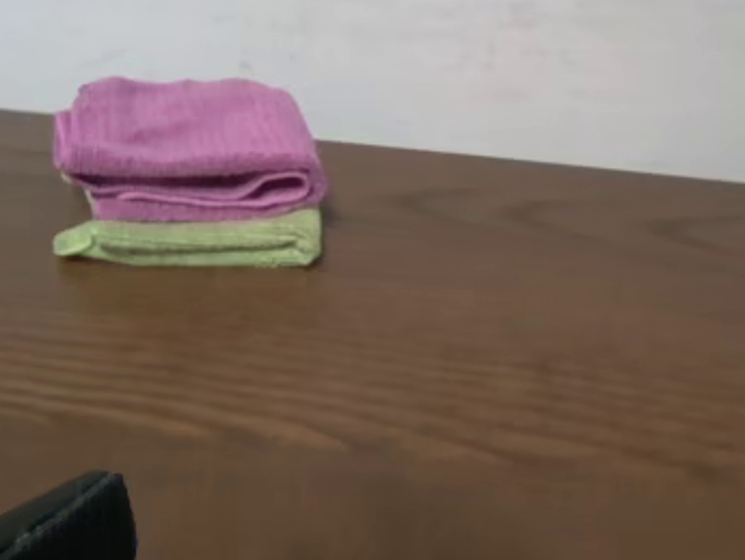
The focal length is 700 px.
> Quick question, how long is the mauve cloth at pixel (178, 152)?
14.6 centimetres
> Find the depth of the green cloth at pixel (268, 241).
42.9 centimetres
